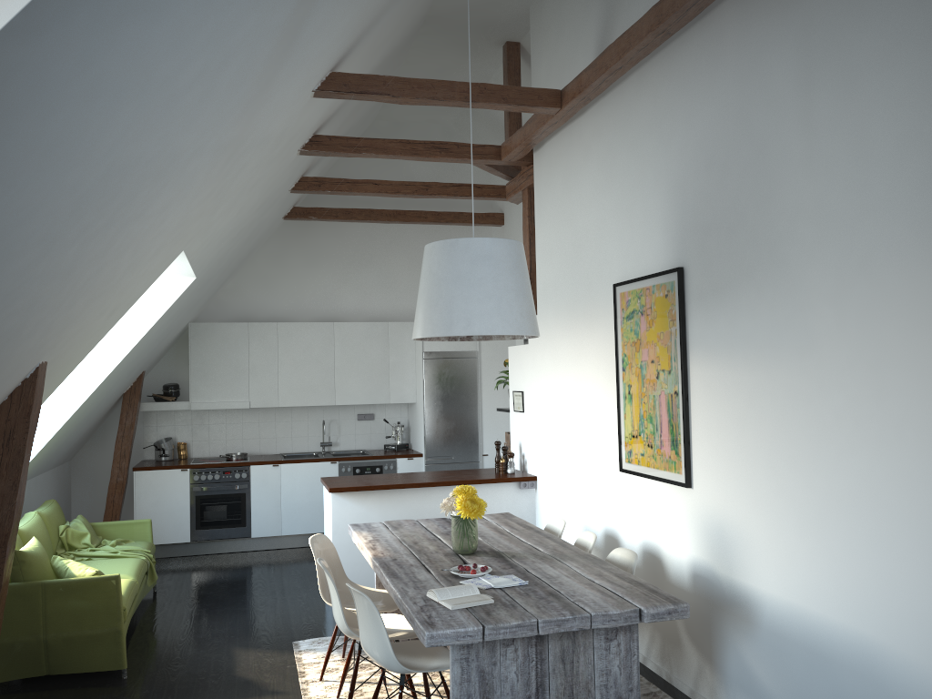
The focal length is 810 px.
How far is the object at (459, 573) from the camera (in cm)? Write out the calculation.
Endpoints: (447, 571), (478, 572)
True span ≈ 14.7 cm
Span in the image = √((478 - 447)² + (572 - 571)²) = 31 px
Distance = focal length × true span / span in the image = 810 × 14.7 / 31 = 384.1 cm
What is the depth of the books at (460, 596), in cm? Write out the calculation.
Endpoints: (426, 593), (493, 602)
True span ≈ 29.2 cm
Span in the image = √((493 - 426)² + (602 - 593)²) = 68 px
Distance = focal length × true span / span in the image = 810 × 29.2 / 68 = 347.8 cm
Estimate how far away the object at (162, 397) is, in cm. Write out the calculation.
Endpoints: (147, 396), (177, 398)
True span ≈ 31.3 cm
Span in the image = √((177 - 147)² + (398 - 396)²) = 30 px
Distance = focal length × true span / span in the image = 810 × 31.3 / 30 = 845.1 cm
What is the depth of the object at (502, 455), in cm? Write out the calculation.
Endpoints: (499, 440), (500, 474)
True span ≈ 28.6 cm
Span in the image = √((500 - 499)² + (474 - 440)²) = 34 px
Distance = focal length × true span / span in the image = 810 × 28.6 / 34 = 681.4 cm
